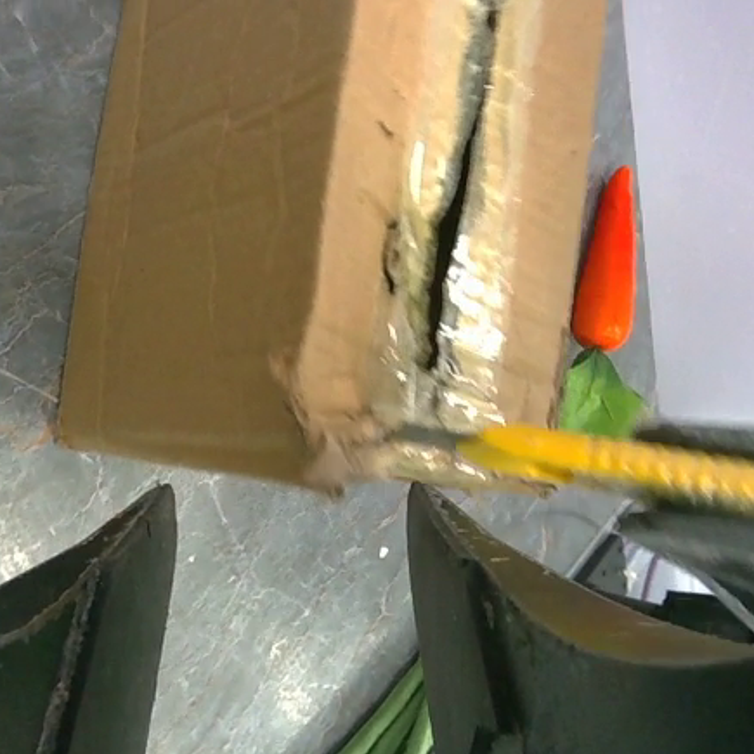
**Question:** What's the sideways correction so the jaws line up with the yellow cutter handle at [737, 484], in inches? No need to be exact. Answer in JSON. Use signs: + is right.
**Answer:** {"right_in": 4}

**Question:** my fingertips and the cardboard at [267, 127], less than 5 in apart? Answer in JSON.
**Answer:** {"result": true}

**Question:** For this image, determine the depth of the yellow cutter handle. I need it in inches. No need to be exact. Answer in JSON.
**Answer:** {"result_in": 5}

